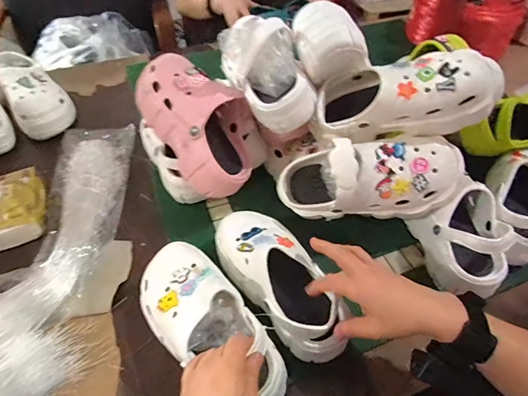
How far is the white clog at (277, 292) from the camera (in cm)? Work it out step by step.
Opposite edges: (226, 215), (340, 355)
Physical size: about 24.8 cm
Size in pixels = sqrt((340 - 226)^2 + (355 - 215)^2) = 181 px
Focal length: about 380 px
Depth = focal length * physical size / size in pixels = 380 * 24.8 / 181 = 52.1 cm
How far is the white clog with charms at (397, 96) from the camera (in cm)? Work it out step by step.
Opposite edges: (317, 104), (505, 87)
Physical size: about 27.5 cm
Size in pixels = sqrt((505 - 317)^2 + (104 - 87)^2) = 189 px
Depth = focal length * physical size / size in pixels = 380 * 27.5 / 189 = 55.3 cm
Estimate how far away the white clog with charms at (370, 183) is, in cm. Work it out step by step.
Opposite edges: (278, 179), (465, 175)
Physical size: about 27.9 cm
Size in pixels = sqrt((465 - 278)^2 + (179 - 175)^2) = 187 px
Depth = focal length * physical size / size in pixels = 380 * 27.9 / 187 = 56.7 cm
